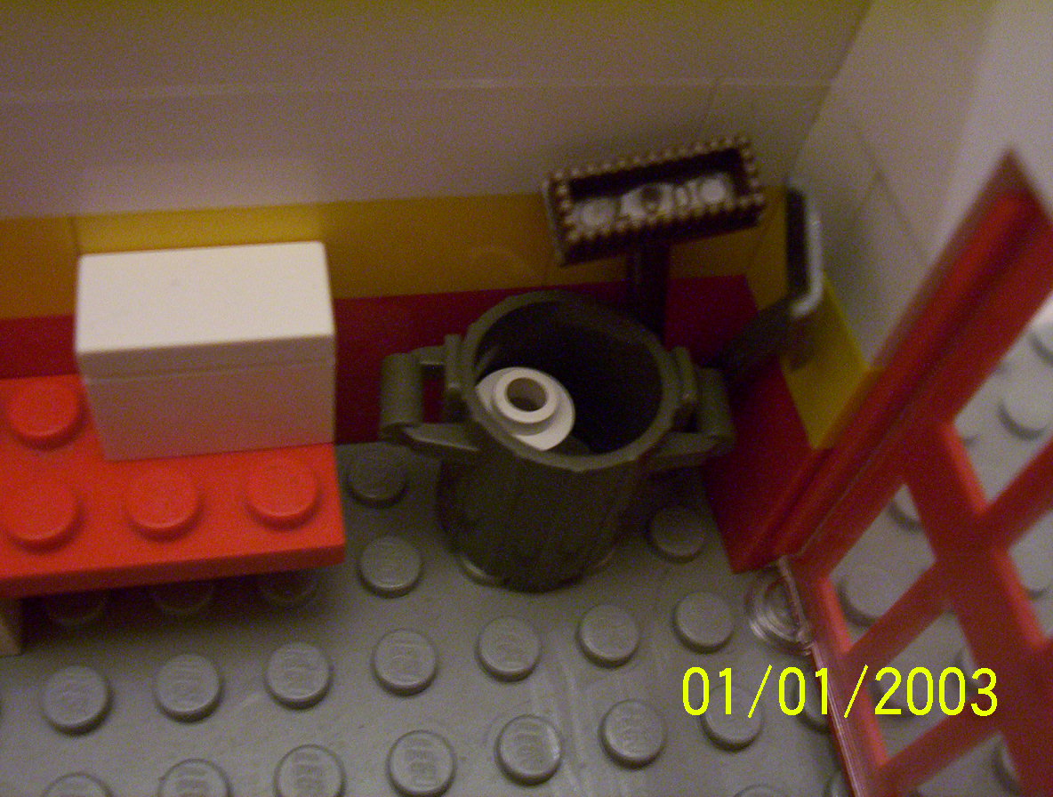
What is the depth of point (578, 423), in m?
0.092
